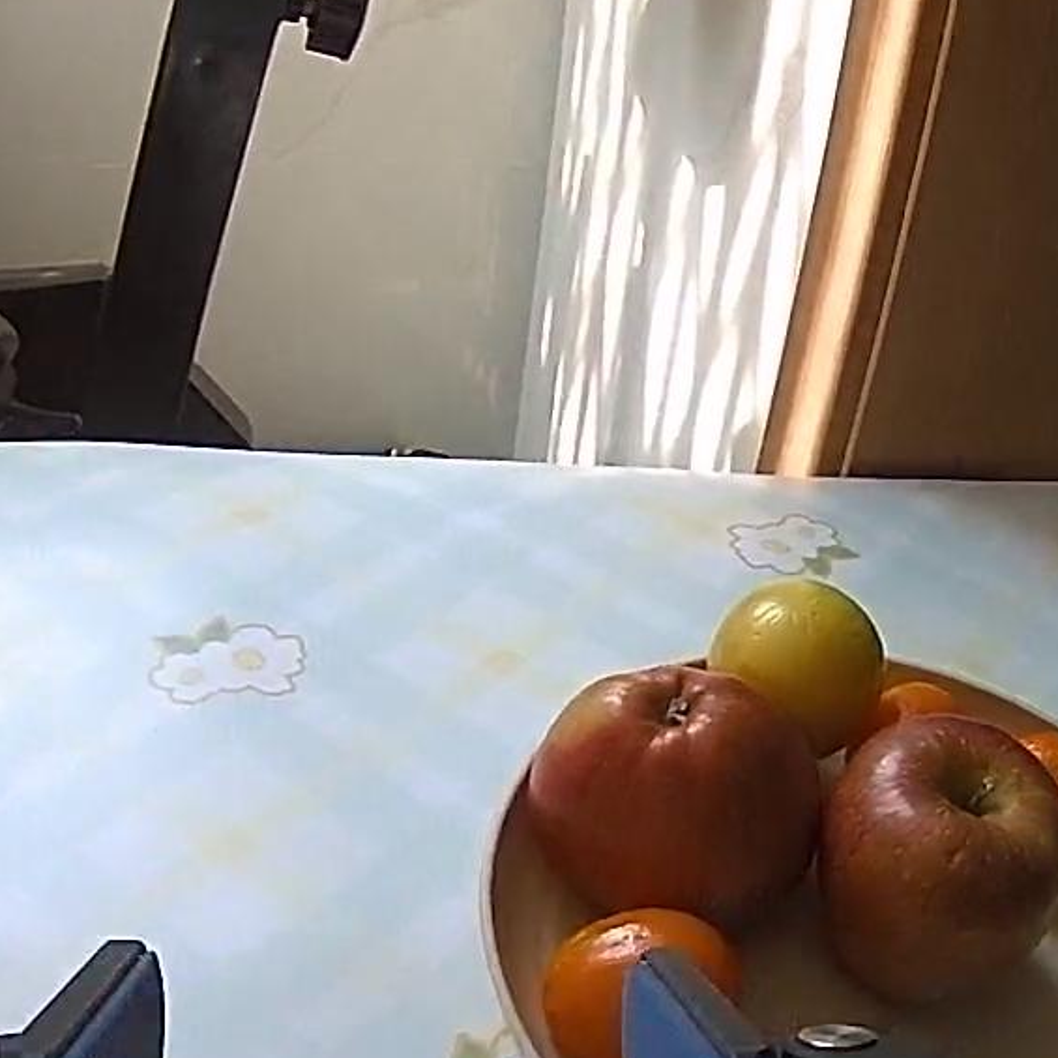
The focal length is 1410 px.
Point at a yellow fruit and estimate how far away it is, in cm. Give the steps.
Pixel: (791, 639)
Opposite edges: (740, 600), (873, 706)
Size in pixels = sqrt((873 - 740)^2 + (706 - 600)^2) = 170 px
Physical size: about 4.3 cm
Distance from the camera = focal length * physical size / size in pixels = 1410 * 4.3 / 170 = 35.7 cm
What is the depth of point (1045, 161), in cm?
46.6
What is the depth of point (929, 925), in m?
0.280
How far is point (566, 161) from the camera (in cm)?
101.8
